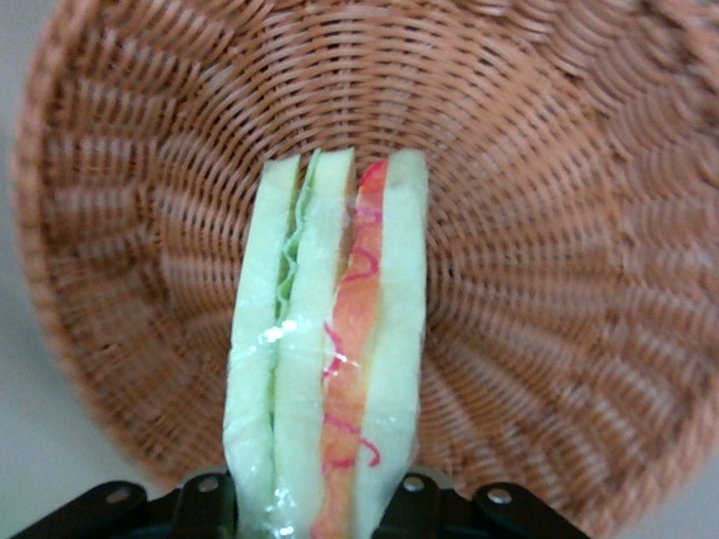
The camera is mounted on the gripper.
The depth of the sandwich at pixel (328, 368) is 4.9 inches.
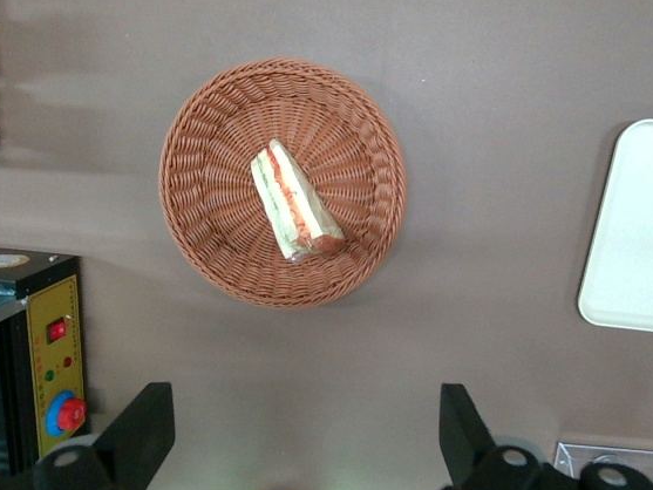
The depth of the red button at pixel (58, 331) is 23.5 inches.
